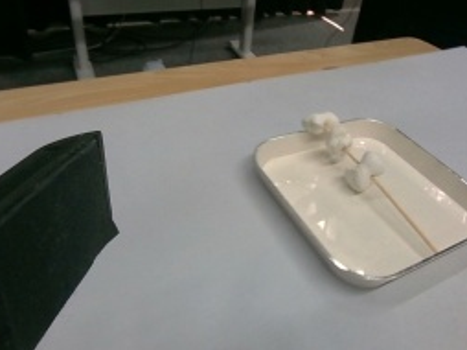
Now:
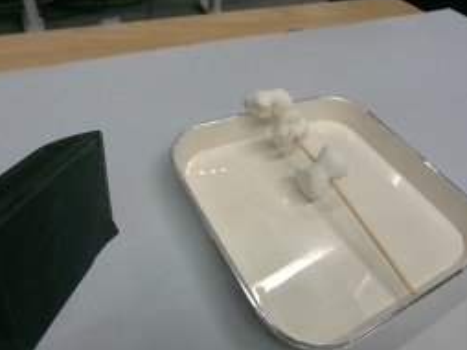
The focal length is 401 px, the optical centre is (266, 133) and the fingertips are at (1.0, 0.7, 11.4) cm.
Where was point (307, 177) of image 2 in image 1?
[354, 175]
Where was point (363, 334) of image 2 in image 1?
[400, 273]
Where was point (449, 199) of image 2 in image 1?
[463, 192]
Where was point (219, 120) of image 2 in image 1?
[285, 135]
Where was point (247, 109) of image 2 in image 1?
[304, 128]
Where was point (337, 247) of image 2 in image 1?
[379, 225]
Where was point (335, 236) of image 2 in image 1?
[377, 217]
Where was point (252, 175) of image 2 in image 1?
[312, 176]
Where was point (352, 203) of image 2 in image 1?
[389, 194]
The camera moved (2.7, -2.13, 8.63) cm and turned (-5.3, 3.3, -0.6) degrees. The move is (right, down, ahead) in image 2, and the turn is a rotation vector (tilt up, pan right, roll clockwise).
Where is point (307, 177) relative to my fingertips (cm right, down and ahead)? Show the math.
Match in image 1: (354, 175)
Lens distortion: small
With the camera's turn undone = (354, 175) rotated by (5.3, -3.3, 0.6) degrees = (329, 138)
Disparity in y = 138 − 177 = -39 px
Pixels from centre = 138 − 133 = 5 px
Depth = (focal length × move down − pixels from centre × move ahead) / disparity = (401 × (-2.13) − 5 × 8.63) / (-39) = (-854.13 − 43.15) / (-39) = -897.28 / (-39) = 23.0 cm
Right of the camera = (x − centre x) × depth / focal length = (307 − 266) × 23.0 / 401 = 2.4 cm
Down from the camera = (y − centre y) × depth / focal length = (177 − 133) × 23.0 / 401 = 2.5 cm
From the fingertips = (right, down, depth) − fingertips = (2.4, 2.5, 23.0) − (1.0, 0.7, 11.4) = (1.4, 1.8, 11.6) cm
Would closing now pinch that exact spot? no
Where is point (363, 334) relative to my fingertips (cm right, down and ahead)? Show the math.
Match in image 1: (400, 273)
Lens distortion: small
With the camera's turn undone = (400, 273) rotated by (5.3, -3.3, 0.6) degrees = (370, 232)
Disparity in y = 232 − 334 = -102 px
Pixels from centre = 232 − 133 = 99 px
Depth = (focal length × move down − pixels from centre × move ahead) / disparity = (401 × (-2.13) − 99 × 8.63) / (-102) = (-854.13 − 854.37) / (-102) = -1708.5 / (-102) = 16.8 cm
Right of the camera = (x − centre x) × depth / focal length = (363 − 266) × 16.8 / 401 = 4.1 cm
Down from the camera = (y − centre y) × depth / focal length = (334 − 133) × 16.8 / 401 = 8.4 cm
From the fingertips = (right, down, depth) − fingertips = (4.1, 8.4, 16.8) − (1.0, 0.7, 11.4) = (3.1, 7.7, 5.4) cm
Would closing now pinch that exact spot? no
